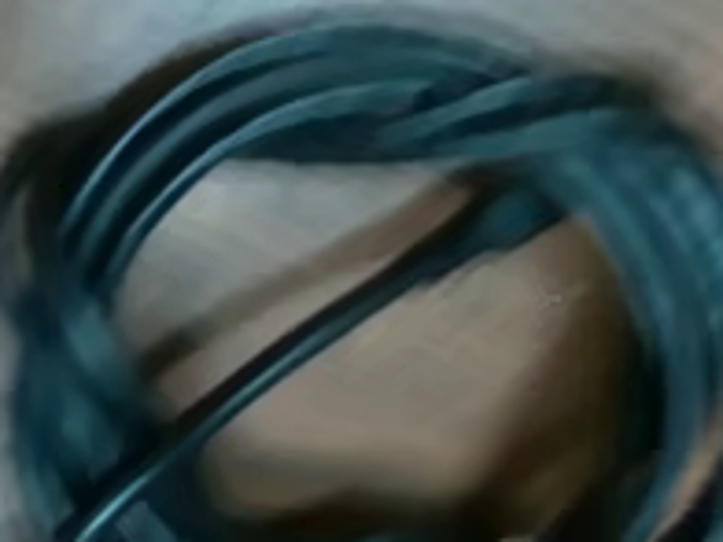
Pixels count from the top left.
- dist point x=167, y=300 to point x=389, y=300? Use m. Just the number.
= 0.035
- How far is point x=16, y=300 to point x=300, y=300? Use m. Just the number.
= 0.045
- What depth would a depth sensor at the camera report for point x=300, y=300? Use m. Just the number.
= 0.194
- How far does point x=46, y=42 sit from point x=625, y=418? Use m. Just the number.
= 0.114
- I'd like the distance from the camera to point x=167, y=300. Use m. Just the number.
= 0.188
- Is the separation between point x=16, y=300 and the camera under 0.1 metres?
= no
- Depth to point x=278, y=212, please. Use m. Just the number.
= 0.190
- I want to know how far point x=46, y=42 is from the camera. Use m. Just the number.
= 0.174
